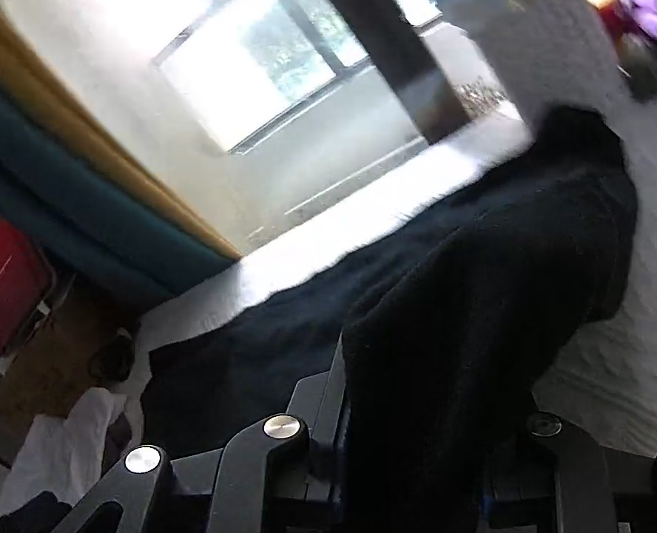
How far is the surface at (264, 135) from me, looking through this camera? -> 0.561 metres
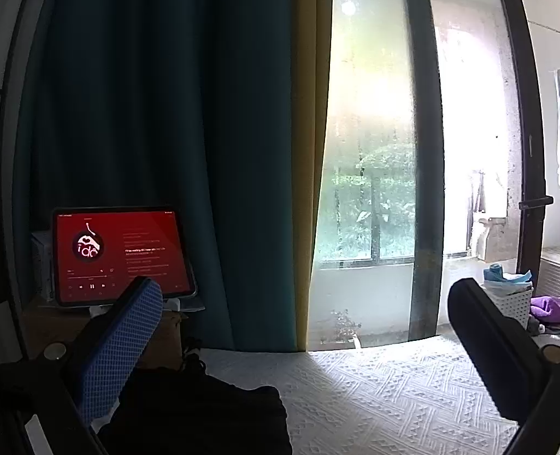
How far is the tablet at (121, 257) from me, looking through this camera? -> 0.519 metres
